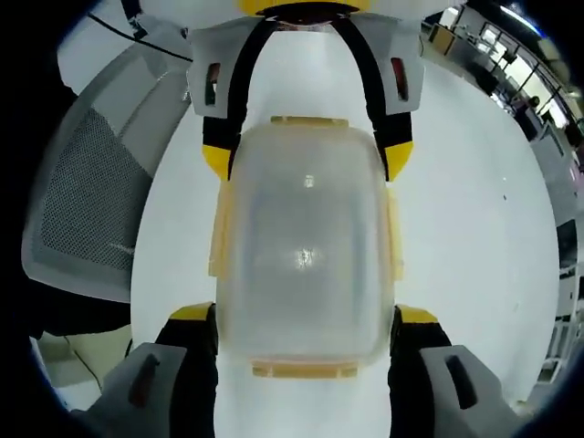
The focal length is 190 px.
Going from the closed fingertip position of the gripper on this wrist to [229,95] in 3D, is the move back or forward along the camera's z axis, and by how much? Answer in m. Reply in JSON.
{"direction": "back", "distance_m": 0.048}

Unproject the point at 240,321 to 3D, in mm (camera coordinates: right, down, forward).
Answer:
(-44, 74, 126)

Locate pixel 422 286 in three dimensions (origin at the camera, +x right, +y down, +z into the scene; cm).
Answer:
(13.0, 6.9, 16.8)

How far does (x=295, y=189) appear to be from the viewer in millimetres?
151

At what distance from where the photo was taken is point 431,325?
6.7 centimetres

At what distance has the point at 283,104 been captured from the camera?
234 mm

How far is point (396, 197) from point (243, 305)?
0.186m

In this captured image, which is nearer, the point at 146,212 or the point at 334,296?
the point at 334,296

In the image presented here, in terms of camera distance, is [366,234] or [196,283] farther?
[196,283]

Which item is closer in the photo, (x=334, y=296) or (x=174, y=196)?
(x=334, y=296)

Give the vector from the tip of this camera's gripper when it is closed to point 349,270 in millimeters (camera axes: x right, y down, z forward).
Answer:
(25, -20, 7)

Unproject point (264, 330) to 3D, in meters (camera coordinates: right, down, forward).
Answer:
(-0.026, 0.080, 0.125)

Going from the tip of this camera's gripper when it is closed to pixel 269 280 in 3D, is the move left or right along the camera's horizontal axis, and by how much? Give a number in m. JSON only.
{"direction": "left", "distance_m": 0.033}

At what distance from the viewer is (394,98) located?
0.075 m

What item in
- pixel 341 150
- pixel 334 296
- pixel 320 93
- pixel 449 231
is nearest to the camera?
pixel 334 296

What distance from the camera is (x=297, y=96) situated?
0.787 ft

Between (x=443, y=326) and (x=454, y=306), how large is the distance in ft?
0.094

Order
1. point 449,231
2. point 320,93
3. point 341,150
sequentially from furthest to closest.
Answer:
1. point 320,93
2. point 449,231
3. point 341,150

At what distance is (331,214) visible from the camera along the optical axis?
0.146 metres

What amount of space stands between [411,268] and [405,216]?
0.057 meters

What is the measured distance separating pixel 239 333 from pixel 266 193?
111mm

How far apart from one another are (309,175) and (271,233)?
0.179 ft

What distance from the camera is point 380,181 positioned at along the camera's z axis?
147 mm

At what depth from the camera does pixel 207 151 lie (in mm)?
110

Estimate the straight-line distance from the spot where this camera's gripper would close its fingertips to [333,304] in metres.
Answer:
0.013

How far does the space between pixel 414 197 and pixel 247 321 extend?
213mm

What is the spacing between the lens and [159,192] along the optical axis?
196mm
